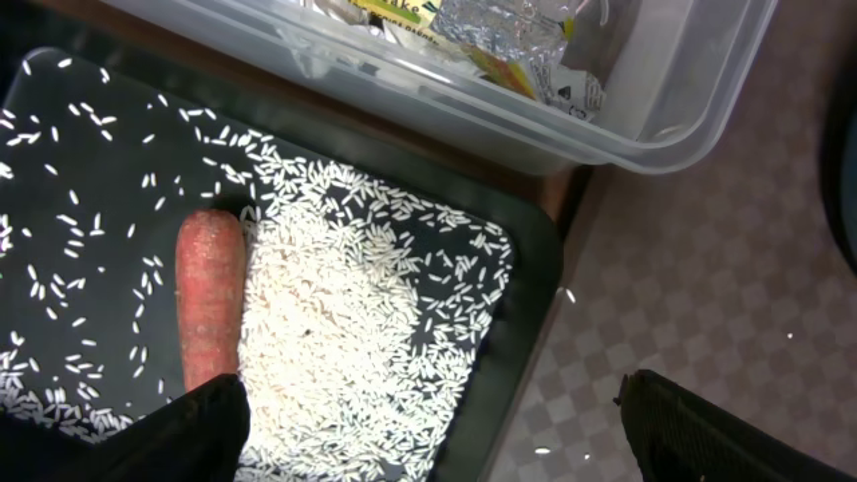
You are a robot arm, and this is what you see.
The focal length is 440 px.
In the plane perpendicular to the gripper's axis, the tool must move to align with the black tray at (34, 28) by 18.0 cm left and 7.3 cm up.
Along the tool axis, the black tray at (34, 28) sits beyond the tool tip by 14.7 cm.
